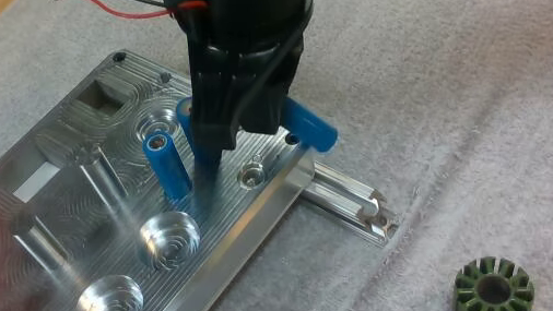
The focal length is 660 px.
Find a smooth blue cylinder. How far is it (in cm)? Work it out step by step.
Position in the image: (160, 147)
Edge pixels: (154, 172), (180, 158)
Size in the image = √((180 − 154)² + (172 − 158)²) = 30 px
True size ≈ 1.8 cm
Depth = focal length × true size / size in the image = 660 × 1.8 / 30 = 39.6 cm
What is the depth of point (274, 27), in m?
0.32
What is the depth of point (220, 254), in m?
0.40
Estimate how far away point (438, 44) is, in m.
0.52
